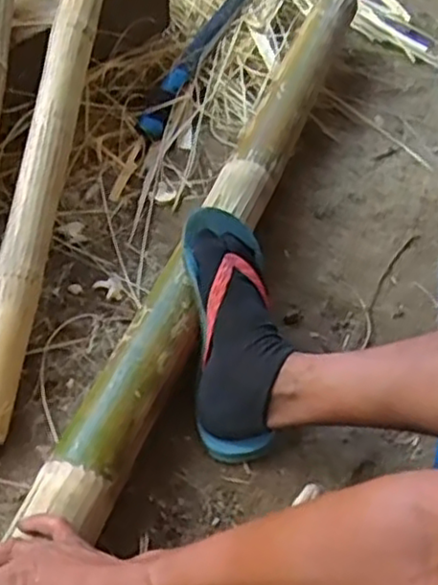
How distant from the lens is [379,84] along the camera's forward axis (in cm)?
117.9

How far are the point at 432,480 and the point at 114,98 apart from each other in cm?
78.5

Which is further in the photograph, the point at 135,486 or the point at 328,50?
the point at 328,50

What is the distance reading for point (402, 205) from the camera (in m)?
1.019

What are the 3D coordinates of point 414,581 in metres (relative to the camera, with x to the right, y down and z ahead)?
(0.095, 0.140, 0.334)

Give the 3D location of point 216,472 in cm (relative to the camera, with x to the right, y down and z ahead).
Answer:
(-0.3, 18.3, 70.5)

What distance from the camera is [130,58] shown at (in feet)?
3.378

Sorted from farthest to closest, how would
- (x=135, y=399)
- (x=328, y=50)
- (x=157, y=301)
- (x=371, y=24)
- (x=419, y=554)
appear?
(x=371, y=24) → (x=328, y=50) → (x=157, y=301) → (x=135, y=399) → (x=419, y=554)

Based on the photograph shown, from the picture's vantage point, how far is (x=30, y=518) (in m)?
0.570

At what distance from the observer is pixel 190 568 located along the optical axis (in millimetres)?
428

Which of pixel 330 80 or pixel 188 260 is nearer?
pixel 188 260

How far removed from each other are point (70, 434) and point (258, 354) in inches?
7.56

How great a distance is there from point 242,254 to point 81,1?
0.391 meters

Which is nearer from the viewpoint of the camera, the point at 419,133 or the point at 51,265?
the point at 51,265

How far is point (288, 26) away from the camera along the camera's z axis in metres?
1.179

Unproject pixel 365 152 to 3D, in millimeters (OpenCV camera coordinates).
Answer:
(227, -217, 1071)

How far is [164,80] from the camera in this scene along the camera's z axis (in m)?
1.026

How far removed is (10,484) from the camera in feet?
2.193

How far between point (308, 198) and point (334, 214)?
44 millimetres

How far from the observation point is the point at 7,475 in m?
0.674

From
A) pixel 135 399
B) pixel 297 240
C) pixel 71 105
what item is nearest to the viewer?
pixel 135 399

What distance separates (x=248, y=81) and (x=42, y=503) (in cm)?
76.4

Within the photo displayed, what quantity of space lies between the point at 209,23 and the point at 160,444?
723 mm
